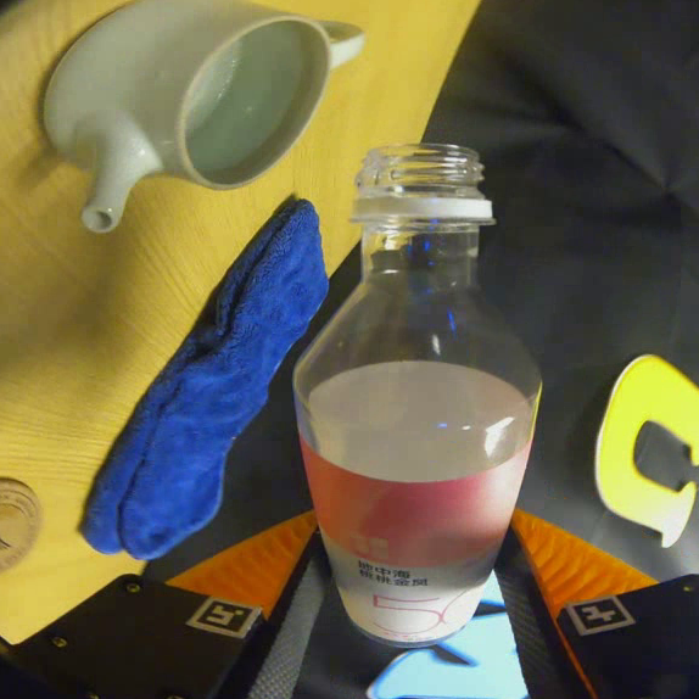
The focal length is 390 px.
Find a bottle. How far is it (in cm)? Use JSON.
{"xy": [415, 372], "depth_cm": 7.5}
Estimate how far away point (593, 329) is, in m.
0.561
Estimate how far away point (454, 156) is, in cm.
7.2
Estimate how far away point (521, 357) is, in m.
0.084
